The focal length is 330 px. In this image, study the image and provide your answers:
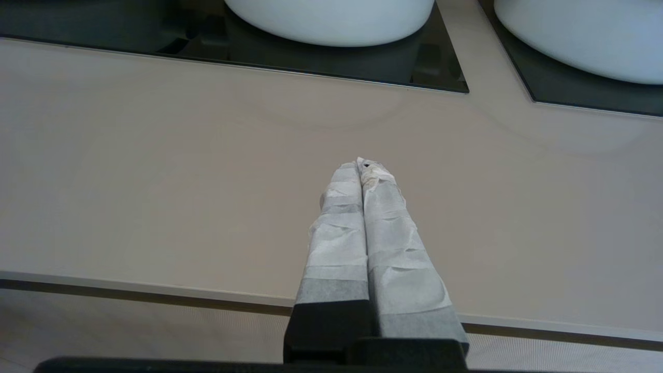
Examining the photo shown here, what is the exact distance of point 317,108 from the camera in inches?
14.83

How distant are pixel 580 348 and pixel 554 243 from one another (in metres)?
0.082

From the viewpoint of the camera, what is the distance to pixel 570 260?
0.277m

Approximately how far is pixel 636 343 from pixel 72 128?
522 millimetres

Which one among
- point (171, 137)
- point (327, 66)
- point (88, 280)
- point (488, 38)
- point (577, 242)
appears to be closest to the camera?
point (88, 280)

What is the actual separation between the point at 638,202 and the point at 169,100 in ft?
1.625

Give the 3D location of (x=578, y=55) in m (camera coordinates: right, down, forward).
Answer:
(0.329, -0.178, 0.445)

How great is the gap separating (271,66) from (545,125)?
0.336 meters

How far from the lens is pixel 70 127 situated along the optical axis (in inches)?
13.04

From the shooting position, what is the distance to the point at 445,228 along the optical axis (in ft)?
0.946

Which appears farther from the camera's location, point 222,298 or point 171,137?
point 171,137

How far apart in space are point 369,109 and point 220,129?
0.165m

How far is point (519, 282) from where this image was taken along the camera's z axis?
0.261m

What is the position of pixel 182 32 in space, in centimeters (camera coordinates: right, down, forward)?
(-20.9, -21.4, 45.7)

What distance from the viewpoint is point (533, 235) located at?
0.290 m

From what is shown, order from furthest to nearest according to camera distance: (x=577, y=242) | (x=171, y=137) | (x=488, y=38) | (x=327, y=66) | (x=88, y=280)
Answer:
(x=488, y=38) > (x=327, y=66) > (x=171, y=137) > (x=577, y=242) > (x=88, y=280)

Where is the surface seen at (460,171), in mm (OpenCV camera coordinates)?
(126, -17, 332)

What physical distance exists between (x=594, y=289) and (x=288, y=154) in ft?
0.931

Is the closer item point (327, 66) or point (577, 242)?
point (577, 242)

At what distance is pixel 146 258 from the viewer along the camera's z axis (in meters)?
0.252

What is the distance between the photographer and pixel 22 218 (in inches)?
10.43

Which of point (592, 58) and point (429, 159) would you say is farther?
point (592, 58)

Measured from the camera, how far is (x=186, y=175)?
0.304 metres
